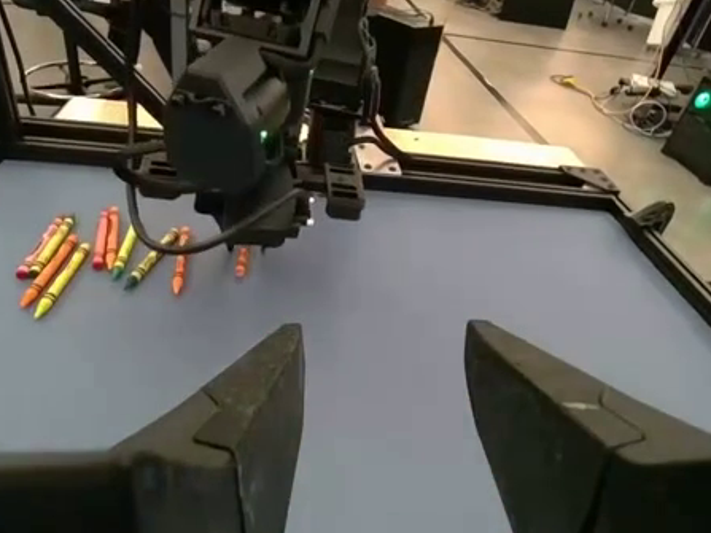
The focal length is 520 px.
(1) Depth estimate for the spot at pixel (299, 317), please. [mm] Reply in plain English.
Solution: From the viewpoint of this photo, the spot at pixel (299, 317) is 426 mm away.
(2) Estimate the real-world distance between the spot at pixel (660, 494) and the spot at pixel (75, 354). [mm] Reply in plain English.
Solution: The distance from the spot at pixel (660, 494) to the spot at pixel (75, 354) is 385 mm.
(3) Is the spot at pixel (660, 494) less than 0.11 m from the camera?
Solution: Yes
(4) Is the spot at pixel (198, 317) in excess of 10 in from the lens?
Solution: Yes
